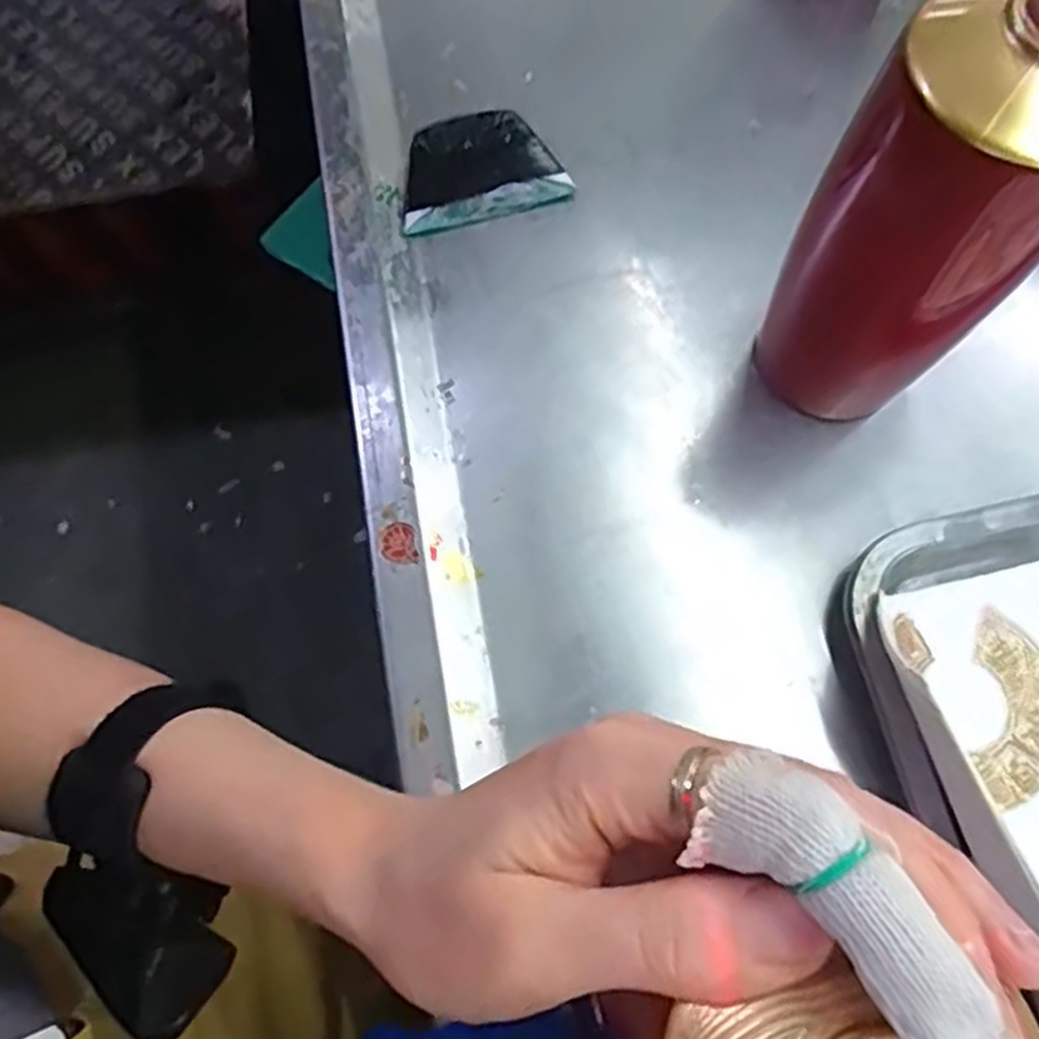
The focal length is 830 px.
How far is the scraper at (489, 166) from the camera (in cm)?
44.5
